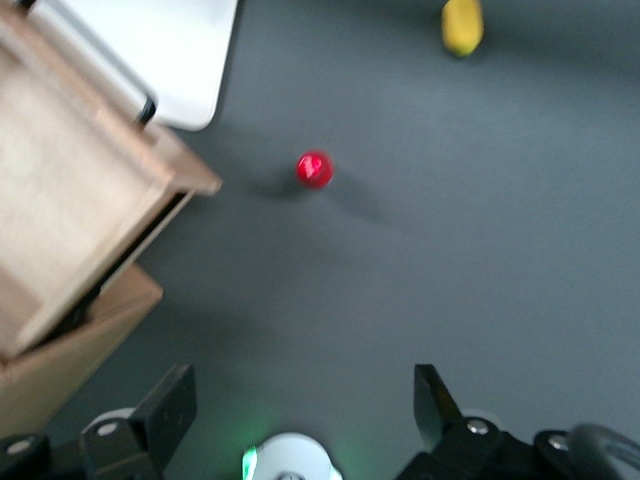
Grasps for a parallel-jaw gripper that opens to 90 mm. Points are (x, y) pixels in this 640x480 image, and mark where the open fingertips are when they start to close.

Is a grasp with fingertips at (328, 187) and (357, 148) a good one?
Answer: No

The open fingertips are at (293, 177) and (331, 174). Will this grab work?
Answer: Yes

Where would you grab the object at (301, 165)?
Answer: [[299, 189], [328, 149]]

